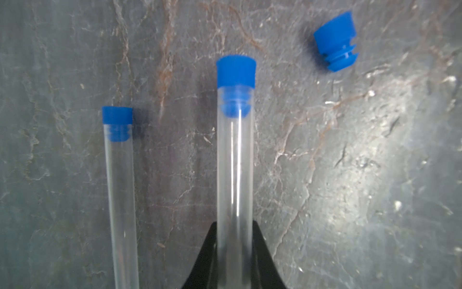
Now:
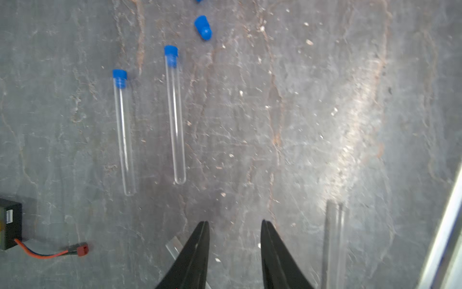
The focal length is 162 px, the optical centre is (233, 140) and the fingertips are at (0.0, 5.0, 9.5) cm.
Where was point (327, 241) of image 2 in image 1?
out of view
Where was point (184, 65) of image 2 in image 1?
[265, 118]
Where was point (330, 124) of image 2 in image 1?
out of view
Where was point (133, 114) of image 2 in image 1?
[143, 193]
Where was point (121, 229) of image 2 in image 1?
out of view
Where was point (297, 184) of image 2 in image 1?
out of view
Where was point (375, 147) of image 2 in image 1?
out of view
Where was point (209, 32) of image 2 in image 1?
[353, 56]
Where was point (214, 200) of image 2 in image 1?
out of view
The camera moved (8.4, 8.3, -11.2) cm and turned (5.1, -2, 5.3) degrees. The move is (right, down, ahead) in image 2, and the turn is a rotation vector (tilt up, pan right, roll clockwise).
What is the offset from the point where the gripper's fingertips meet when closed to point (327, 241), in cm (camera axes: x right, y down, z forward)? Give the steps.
Match in image 1: out of view, so can't triangulate
Estimated depth ≈ 17.6 cm
Right of the camera ≈ 10.2 cm
Down from the camera ≈ 10.3 cm
Offset = (right, down, depth) - fingertips = (10.2, 10.3, 17.6) - (0.0, 5.0, 9.5) = (10.2, 5.3, 8.1) cm
Between the fingers? no
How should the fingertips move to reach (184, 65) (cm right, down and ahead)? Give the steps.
Match in image 1: (265, 118)
Lens distortion: small
With the camera's turn undone = (265, 118) rotated by (-5.1, 2, -5.3) degrees = (269, 129)
Parallax in x = 269 - 184 = 85 px
Pixels from centre = 269 - 233 = 36 px
Depth = (focal length * move right - pixels from centre * move ahead) / parallax = (162 * 8.4 - 36 * (-11.2)) / 85 = (1360.8 - (-403.2)) / 85 = 1764 / 85 = 20.8 cm
Right of the camera ≈ -6.3 cm
Down from the camera ≈ -8.9 cm
Offset = (right, down, depth) - fingertips = (-6.3, -8.9, 20.8) - (0.0, 5.0, 9.5) = (-6.3, -13.9, 11.3) cm
Between the fingers? no
